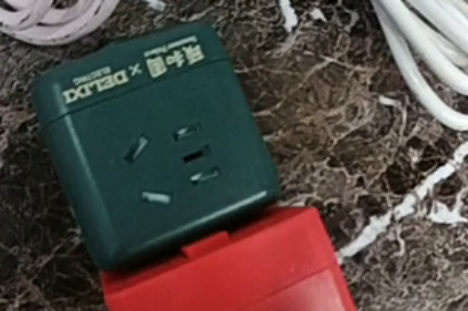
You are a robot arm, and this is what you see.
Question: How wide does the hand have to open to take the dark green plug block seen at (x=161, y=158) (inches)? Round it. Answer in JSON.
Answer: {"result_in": 2}

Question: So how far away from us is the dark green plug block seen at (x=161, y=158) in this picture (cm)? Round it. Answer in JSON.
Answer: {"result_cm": 14}

